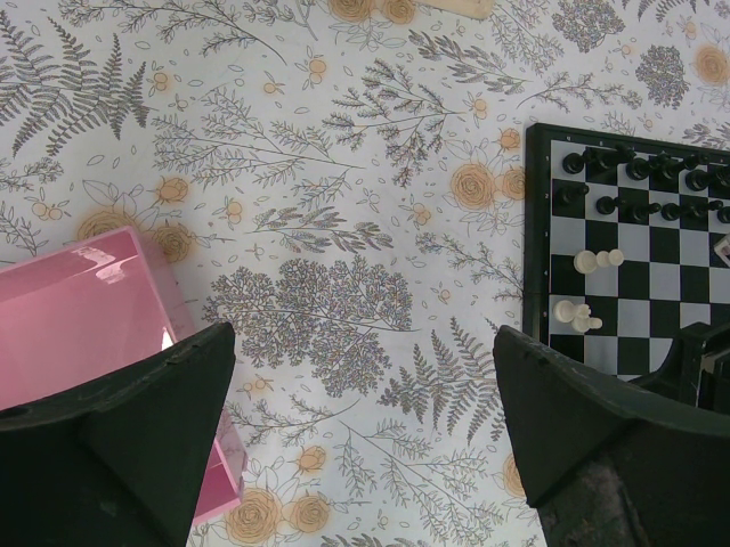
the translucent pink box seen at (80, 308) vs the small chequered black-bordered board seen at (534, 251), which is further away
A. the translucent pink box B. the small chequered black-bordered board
B
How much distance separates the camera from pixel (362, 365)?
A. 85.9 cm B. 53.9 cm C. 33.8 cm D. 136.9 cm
C
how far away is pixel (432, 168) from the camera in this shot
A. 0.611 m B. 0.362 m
B
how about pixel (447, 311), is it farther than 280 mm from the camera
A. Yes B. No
A
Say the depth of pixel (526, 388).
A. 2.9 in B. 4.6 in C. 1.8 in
B
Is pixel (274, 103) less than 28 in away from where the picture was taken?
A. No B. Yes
B
